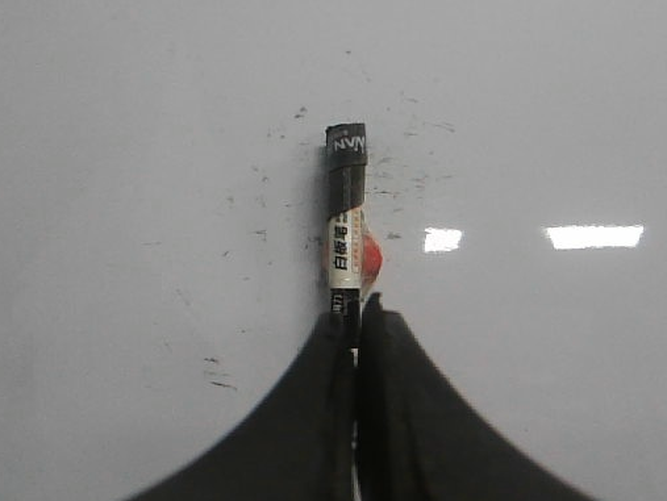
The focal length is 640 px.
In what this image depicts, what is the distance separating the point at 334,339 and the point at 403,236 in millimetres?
224

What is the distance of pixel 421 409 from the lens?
3.31 inches

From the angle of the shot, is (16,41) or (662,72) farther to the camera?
(16,41)

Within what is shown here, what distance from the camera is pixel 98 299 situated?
0.340m

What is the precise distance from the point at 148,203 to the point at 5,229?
7.5cm

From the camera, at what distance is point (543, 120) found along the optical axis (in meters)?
0.329

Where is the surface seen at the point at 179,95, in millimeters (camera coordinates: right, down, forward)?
(-82, -83, 344)

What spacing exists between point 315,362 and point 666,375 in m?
0.271

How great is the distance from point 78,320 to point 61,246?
0.129 feet

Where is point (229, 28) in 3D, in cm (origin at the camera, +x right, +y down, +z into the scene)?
(-5.6, -12.0, 34.5)

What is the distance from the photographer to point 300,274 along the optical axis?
33.2cm

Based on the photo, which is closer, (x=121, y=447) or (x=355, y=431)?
(x=355, y=431)

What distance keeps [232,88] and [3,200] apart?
133 millimetres

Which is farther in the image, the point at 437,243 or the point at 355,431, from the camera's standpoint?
the point at 437,243

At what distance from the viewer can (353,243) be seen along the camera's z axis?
307mm

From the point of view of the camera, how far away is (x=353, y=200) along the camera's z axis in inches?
12.15

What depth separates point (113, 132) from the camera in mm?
346

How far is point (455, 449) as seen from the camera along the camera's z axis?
0.244ft

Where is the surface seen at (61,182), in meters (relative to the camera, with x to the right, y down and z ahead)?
(-0.143, -0.036, 0.346)

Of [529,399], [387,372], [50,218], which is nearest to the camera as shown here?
[387,372]

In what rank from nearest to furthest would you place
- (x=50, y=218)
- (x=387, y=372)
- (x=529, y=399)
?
(x=387, y=372) < (x=529, y=399) < (x=50, y=218)

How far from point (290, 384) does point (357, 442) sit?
0.082 ft

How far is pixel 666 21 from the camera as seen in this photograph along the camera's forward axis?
32.7cm
